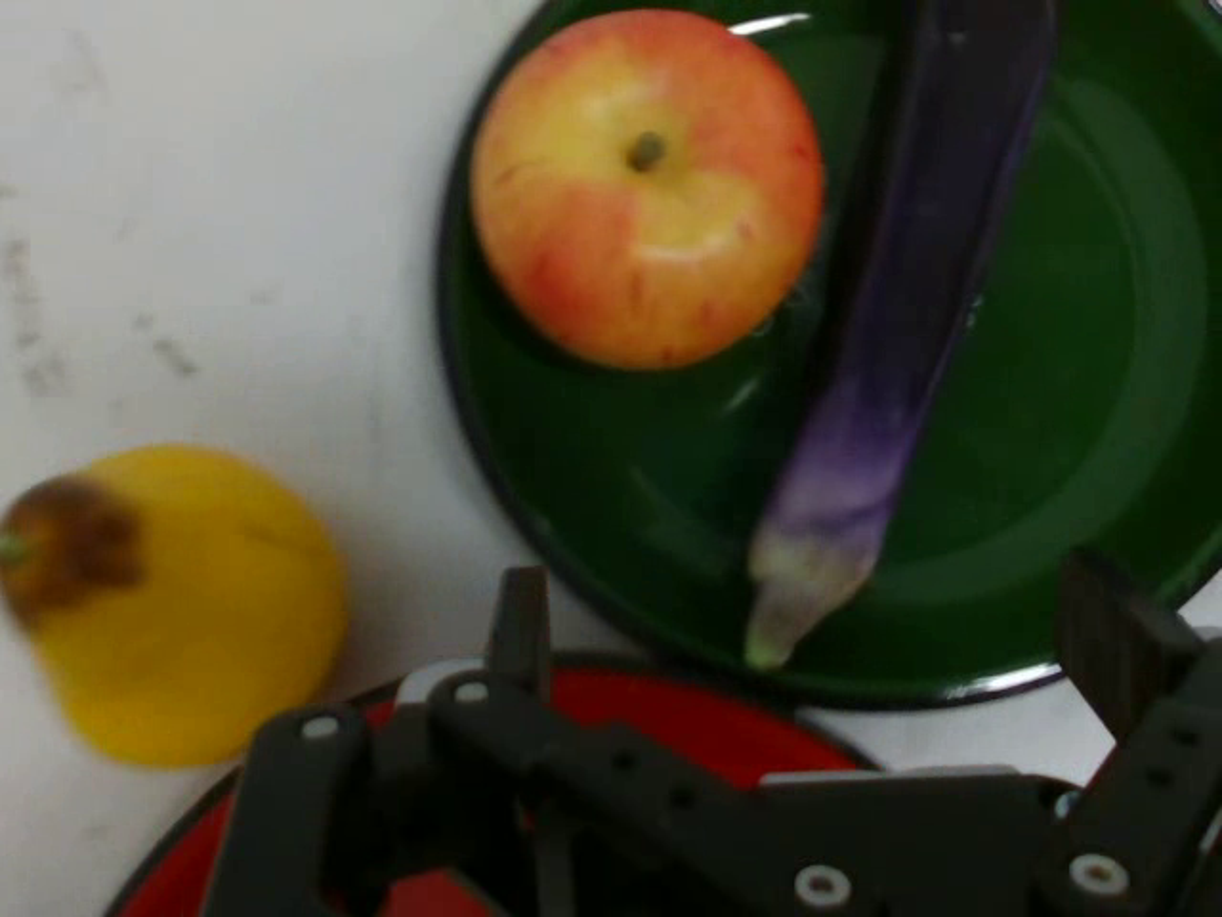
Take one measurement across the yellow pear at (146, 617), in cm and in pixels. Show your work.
Real size ≈ 7.0 cm
Edges: (44, 670), (322, 527)
Size in the image = sqrt((322 - 44)^2 + (670 - 527)^2) = 313 px
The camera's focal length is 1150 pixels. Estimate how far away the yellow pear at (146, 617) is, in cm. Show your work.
Distance = focal length * real size / size in the image = 1150 * 7.0 / 313 = 25.7 cm
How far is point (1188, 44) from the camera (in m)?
0.304
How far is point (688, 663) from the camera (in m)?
0.271
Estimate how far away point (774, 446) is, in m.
0.305
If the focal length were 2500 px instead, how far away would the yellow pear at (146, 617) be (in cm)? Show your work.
Distance = focal length * real size / size in the image = 2500 * 7.0 / 313 = 55.9 cm
